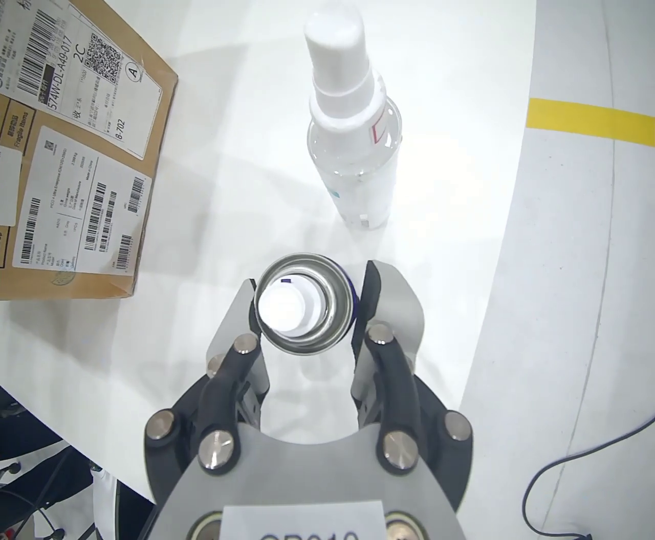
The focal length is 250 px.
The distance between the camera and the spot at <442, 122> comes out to 17 cm.
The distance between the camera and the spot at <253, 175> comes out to 21 cm.
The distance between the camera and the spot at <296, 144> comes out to 20 cm.
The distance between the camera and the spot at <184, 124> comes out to 23 cm.
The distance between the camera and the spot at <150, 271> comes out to 24 cm.
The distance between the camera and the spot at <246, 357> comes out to 8 cm.
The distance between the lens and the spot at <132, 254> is 23 cm.
